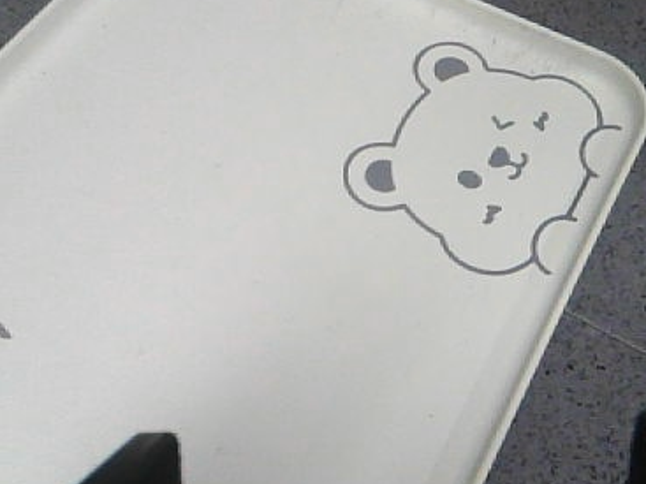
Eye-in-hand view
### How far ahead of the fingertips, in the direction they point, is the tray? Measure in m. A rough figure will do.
0.25 meters

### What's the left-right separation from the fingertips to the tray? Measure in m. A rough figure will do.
Left 0.05 meters

